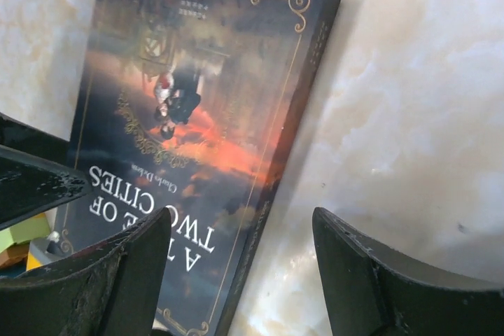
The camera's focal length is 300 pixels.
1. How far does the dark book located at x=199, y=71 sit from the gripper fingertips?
roughly 8 cm
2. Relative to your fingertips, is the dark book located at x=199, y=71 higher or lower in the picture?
higher
